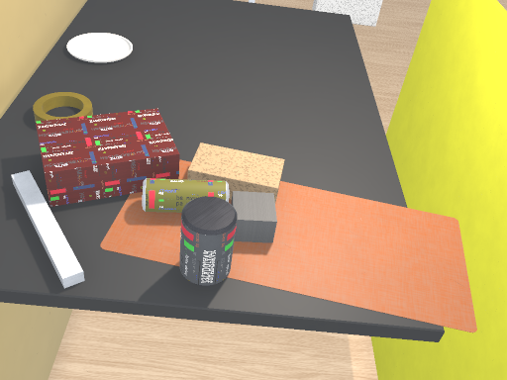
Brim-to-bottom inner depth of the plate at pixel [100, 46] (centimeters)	1
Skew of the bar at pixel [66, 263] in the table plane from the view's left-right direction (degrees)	56
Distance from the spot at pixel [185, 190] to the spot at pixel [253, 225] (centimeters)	12
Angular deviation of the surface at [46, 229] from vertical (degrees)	89
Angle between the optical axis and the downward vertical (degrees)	50
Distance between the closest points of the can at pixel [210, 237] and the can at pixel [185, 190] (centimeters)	6
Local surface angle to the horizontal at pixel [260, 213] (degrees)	0
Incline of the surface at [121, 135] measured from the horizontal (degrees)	0
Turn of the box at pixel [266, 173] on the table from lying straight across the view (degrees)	10
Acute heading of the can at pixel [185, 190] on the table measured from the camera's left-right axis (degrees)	5
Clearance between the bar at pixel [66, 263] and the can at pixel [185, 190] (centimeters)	12
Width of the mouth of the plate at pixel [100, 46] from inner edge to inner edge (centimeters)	14
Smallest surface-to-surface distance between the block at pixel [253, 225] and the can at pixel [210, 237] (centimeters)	3
